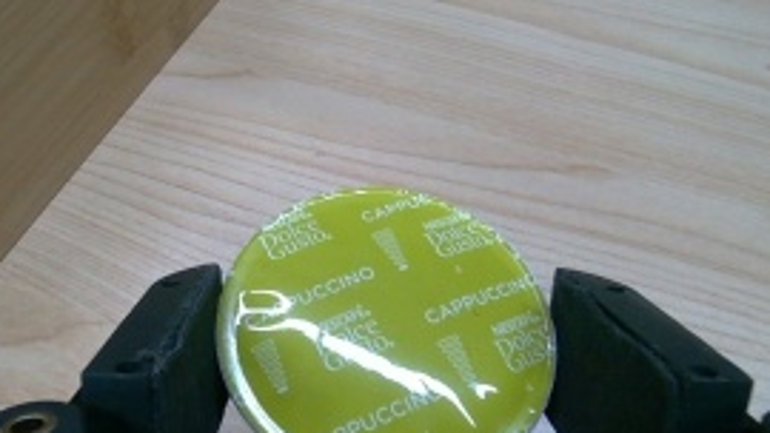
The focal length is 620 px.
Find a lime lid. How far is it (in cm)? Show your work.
Location: (383, 331)
Edges: (234, 265), (537, 416)
Size in the image = sqrt((537 - 234)**2 + (416 - 265)**2) = 339 px
Physical size ~ 4.6 cm
Distance = focal length * physical size / size in the image = 620 * 4.6 / 339 = 8.4 cm
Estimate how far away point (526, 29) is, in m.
0.207
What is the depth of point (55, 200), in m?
0.178
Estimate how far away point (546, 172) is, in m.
0.176
